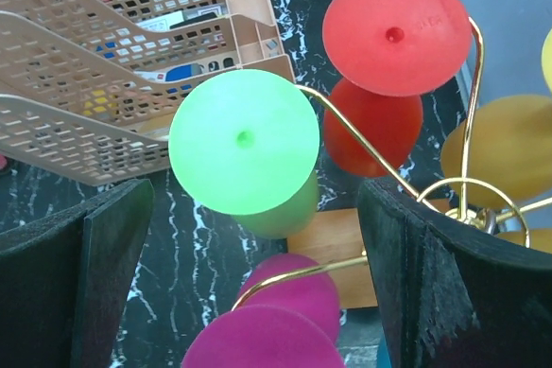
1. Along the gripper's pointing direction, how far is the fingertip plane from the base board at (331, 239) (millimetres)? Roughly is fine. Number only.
122
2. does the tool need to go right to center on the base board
yes
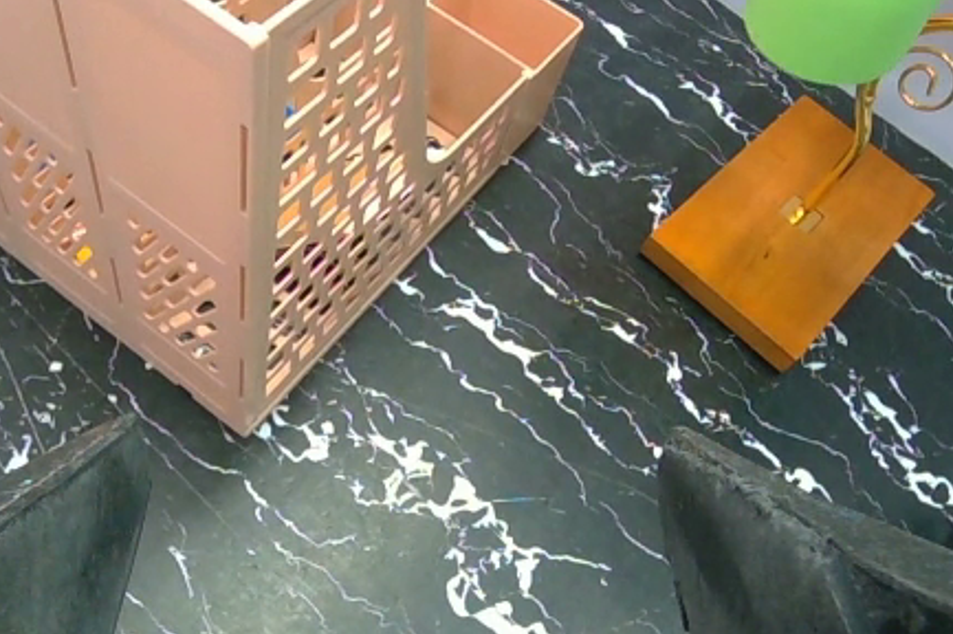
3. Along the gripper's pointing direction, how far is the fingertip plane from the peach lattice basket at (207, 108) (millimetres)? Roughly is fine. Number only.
139
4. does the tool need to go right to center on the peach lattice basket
no
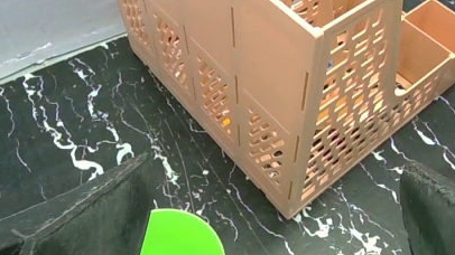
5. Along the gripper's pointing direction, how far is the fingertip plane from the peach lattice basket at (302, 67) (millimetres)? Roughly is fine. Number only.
124
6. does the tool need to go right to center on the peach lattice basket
yes
